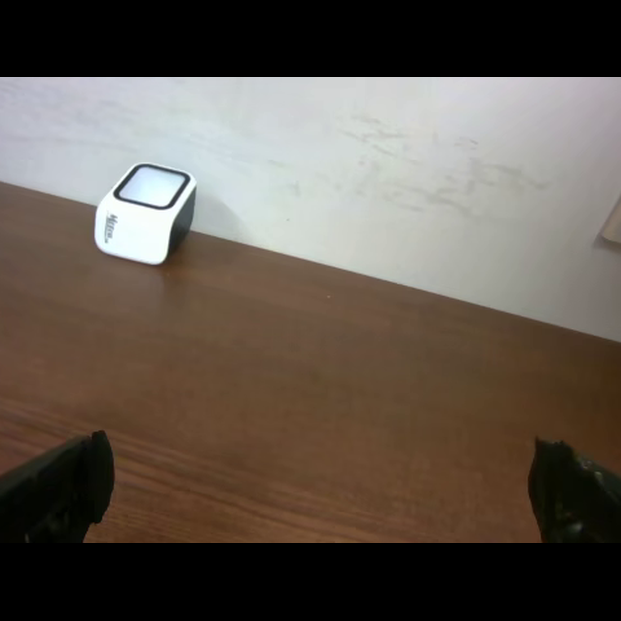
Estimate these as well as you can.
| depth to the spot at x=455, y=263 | 0.615 meters |
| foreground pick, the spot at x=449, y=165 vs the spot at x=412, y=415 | the spot at x=412, y=415 |
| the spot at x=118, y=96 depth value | 0.559 meters |
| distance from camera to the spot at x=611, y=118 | 0.505 meters |
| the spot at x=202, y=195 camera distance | 0.610 meters |
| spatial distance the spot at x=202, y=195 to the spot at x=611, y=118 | 0.538 meters |
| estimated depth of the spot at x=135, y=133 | 0.578 meters |
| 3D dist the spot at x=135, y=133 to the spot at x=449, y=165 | 0.431 meters |
